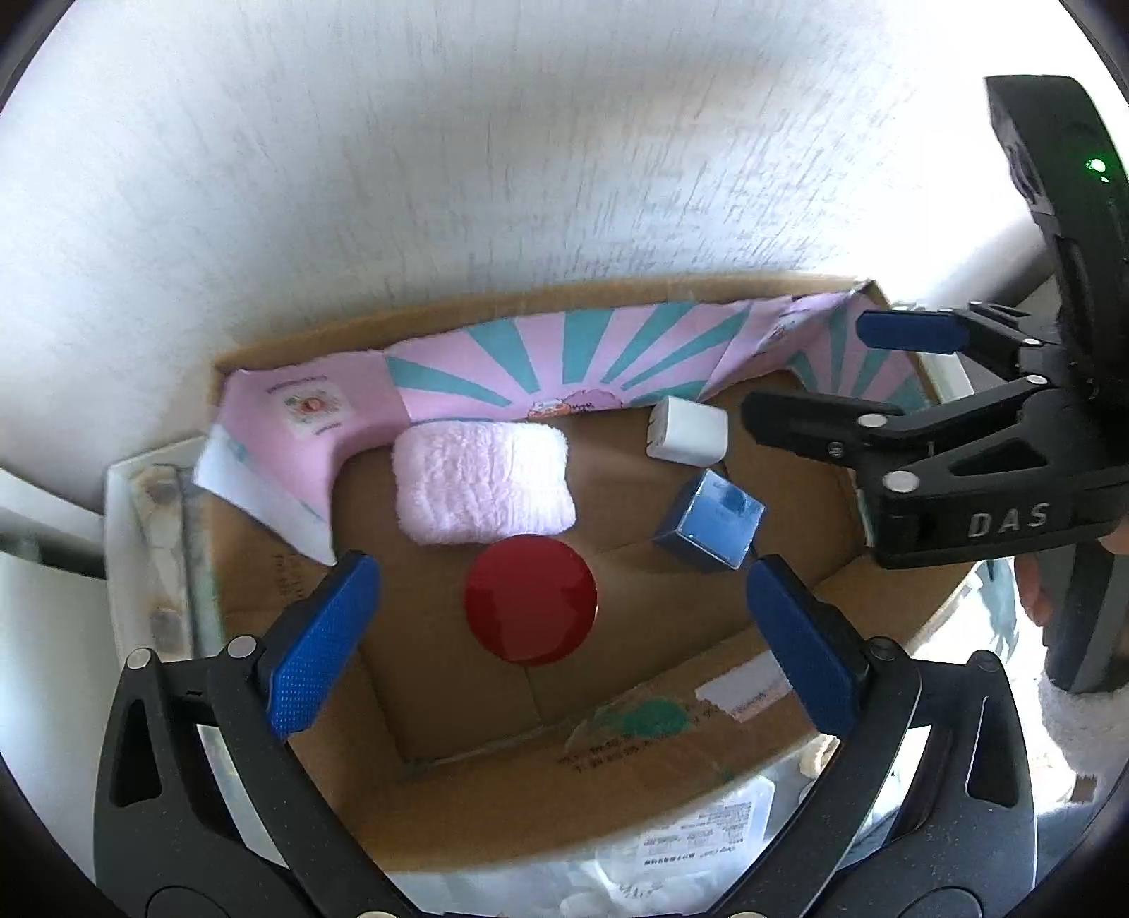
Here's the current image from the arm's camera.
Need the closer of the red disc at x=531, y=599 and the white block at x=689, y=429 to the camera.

red disc

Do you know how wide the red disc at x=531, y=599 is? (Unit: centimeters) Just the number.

4.7

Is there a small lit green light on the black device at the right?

Yes, there is.

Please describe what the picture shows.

The picture shows an open cardboard box holding a fluffy pale pink item, a red disc, a white block and a blue cube, with black gripper jaws in the foreground and a second, hand-held gripper at the right.

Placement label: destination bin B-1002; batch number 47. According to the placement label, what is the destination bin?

B-1002

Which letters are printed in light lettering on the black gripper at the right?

DAS

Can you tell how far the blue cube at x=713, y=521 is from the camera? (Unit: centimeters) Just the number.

17.3

